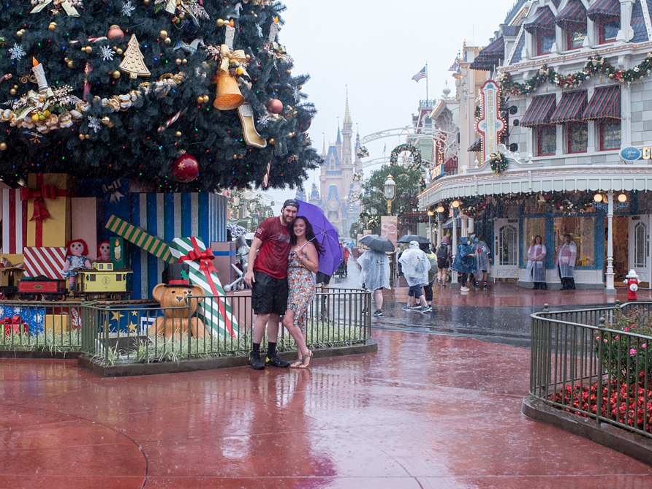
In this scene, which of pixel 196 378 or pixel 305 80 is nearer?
pixel 196 378

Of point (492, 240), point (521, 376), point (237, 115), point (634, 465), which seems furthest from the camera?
point (492, 240)

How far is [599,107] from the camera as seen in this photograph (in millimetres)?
27794

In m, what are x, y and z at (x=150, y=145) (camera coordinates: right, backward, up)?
(-2.36, -10.50, 1.33)

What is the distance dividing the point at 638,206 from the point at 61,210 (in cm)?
2214

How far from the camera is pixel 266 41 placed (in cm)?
1197

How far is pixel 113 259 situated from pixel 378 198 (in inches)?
1708

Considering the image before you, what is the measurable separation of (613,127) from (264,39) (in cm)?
1981

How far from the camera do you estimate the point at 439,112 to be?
49928mm

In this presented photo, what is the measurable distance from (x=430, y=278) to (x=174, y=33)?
11091 mm

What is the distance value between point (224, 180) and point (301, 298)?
4.08 m

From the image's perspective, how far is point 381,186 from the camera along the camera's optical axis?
55.4 metres

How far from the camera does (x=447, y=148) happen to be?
158ft

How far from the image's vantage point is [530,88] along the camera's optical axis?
29.5 m

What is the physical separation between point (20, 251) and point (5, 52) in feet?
10.6

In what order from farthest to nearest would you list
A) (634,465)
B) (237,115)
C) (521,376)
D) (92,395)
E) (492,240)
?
(492,240) → (237,115) → (521,376) → (92,395) → (634,465)

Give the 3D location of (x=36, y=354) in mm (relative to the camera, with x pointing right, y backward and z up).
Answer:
(-3602, -9595, -1362)

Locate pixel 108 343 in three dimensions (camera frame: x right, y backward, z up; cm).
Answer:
(-237, -846, -108)

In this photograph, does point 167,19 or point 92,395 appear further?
point 167,19

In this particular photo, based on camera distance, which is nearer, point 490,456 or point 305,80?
point 490,456

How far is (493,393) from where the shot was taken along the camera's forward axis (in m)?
7.80

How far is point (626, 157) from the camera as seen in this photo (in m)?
25.9

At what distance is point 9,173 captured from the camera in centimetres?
1236
